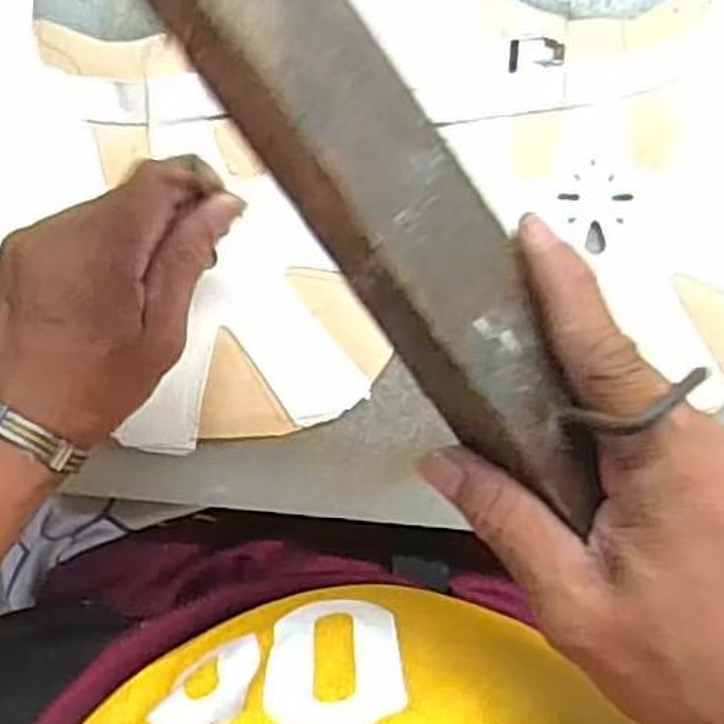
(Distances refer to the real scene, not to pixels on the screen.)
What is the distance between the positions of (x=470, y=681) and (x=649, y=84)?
294mm

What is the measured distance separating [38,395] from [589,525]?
0.711 ft

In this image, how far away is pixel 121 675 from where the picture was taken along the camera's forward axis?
0.417 metres

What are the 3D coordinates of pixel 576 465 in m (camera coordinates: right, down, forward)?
(0.068, 0.034, 0.307)

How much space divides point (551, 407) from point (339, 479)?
17.4cm

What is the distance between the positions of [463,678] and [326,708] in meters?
0.060

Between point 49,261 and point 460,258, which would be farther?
point 49,261

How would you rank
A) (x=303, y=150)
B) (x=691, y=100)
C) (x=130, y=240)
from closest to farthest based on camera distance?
(x=303, y=150) → (x=130, y=240) → (x=691, y=100)

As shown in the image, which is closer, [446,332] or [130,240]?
[446,332]

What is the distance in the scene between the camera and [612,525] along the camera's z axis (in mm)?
293

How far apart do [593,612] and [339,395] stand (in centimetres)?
18.8

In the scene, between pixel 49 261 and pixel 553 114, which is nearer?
pixel 49 261

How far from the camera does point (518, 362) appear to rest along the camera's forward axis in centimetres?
29.1

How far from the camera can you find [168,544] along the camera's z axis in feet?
1.506

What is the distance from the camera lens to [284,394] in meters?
0.443

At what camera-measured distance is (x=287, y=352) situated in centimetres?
44.4

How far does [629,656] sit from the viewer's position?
0.286 meters

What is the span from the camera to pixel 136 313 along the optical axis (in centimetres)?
35.7

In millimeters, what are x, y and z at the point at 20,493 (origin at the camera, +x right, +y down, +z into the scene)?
(-140, 54, 356)

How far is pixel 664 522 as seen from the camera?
28.3 cm

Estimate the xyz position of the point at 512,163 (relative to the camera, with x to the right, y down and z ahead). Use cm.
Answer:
(7.2, -9.7, 46.4)

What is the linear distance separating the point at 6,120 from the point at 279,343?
0.562 ft

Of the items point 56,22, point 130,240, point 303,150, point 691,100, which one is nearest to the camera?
point 303,150
